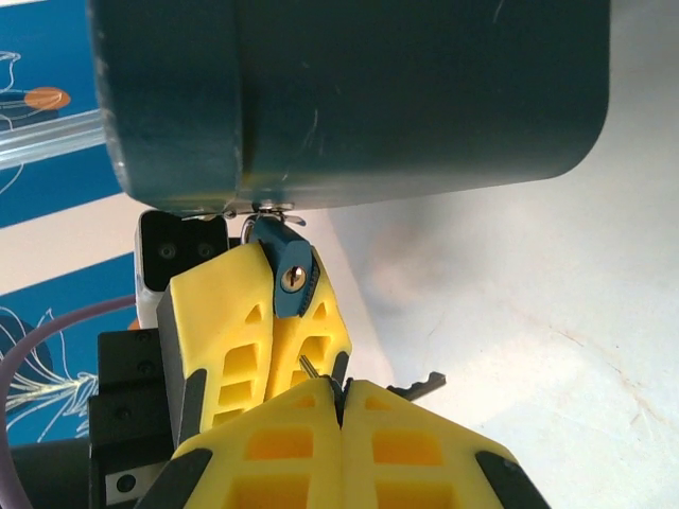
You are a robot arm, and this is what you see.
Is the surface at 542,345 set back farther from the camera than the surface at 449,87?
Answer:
yes
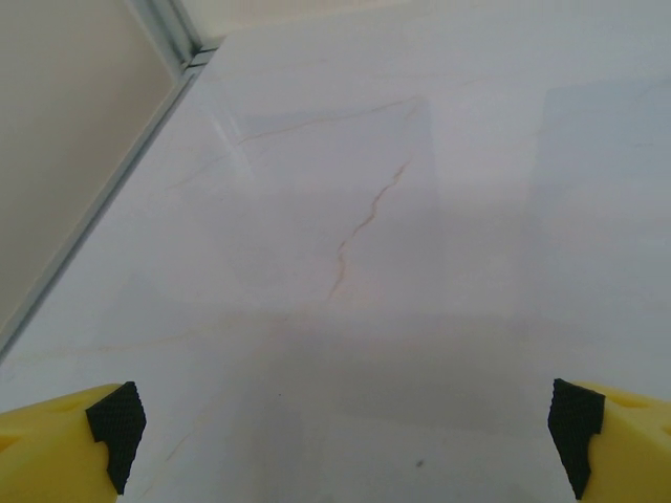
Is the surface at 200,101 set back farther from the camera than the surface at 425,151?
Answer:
yes
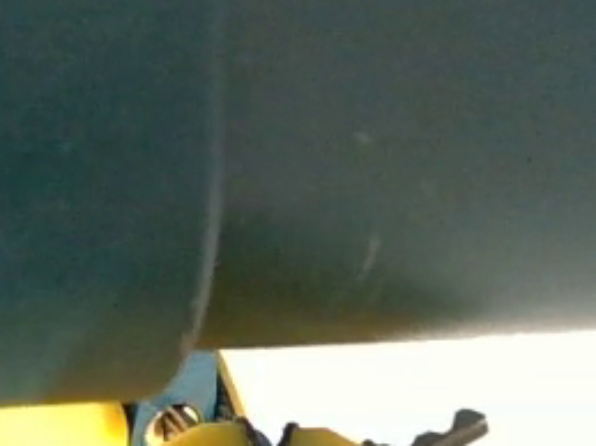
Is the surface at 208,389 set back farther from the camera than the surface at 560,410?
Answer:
no
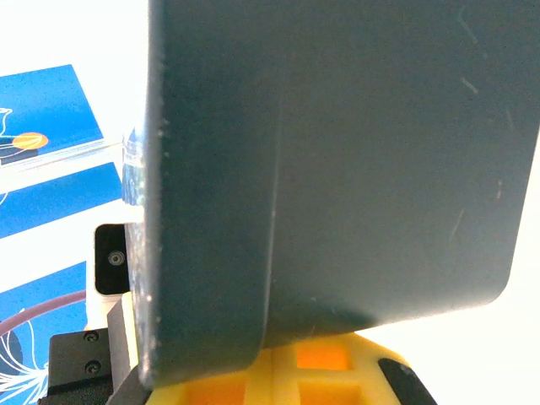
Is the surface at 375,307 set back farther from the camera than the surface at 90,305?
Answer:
no
